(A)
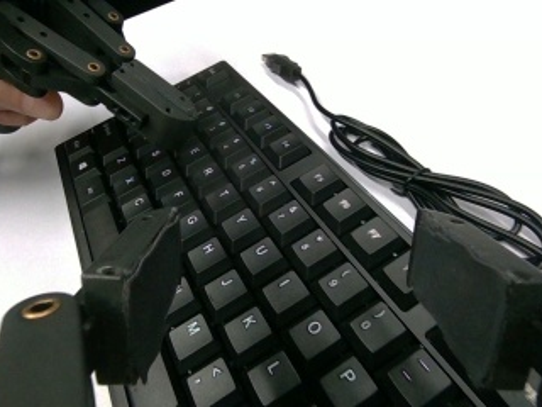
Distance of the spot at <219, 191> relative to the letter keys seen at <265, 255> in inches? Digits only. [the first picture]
1.7
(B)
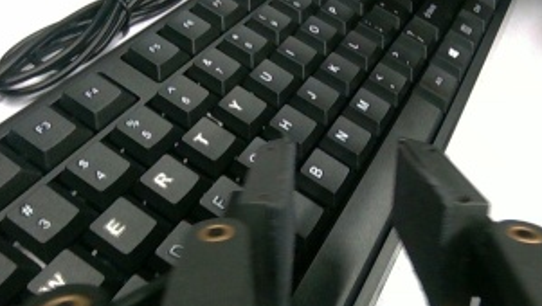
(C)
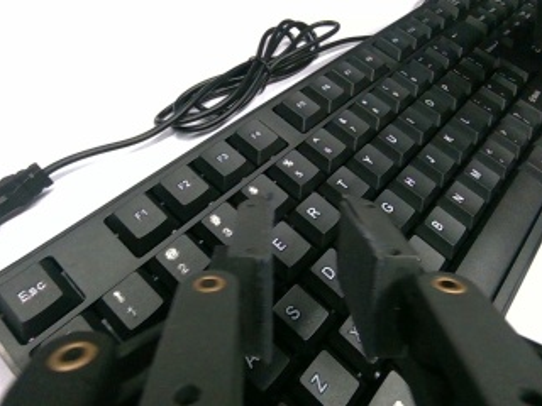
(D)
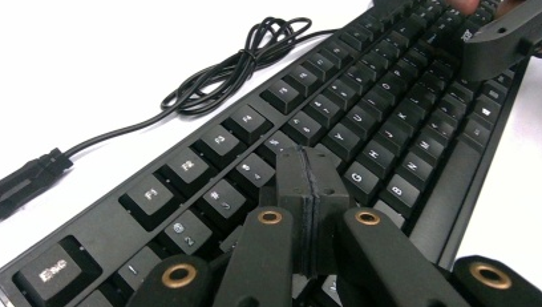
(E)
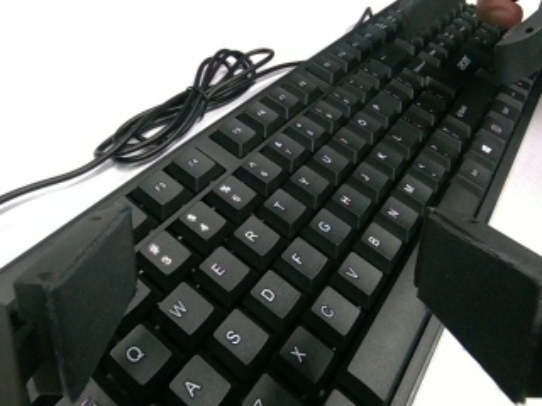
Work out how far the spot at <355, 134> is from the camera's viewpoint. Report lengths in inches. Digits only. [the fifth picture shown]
7.4
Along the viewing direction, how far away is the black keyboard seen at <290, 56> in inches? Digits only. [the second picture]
6.4
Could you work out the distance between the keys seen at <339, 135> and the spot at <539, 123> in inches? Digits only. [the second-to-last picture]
7.1
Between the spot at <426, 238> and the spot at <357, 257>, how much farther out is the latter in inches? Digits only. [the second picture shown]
1.7
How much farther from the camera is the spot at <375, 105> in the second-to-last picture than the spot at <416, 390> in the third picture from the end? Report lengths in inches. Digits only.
3.8
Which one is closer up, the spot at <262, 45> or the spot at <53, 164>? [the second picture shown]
spot at <53, 164>
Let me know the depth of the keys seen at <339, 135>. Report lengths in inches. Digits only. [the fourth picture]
5.8
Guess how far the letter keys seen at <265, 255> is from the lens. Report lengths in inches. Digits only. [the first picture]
5.9
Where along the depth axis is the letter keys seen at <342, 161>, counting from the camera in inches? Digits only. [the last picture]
6.9
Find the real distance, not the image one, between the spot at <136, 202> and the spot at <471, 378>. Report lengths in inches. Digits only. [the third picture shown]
4.3
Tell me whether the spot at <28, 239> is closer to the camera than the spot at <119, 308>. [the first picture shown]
No
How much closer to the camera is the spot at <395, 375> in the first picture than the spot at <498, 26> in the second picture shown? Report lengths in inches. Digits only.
3.6
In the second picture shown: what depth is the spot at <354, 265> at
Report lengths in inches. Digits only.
4.7
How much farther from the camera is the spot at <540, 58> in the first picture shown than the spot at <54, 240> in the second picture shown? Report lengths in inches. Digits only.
4.6
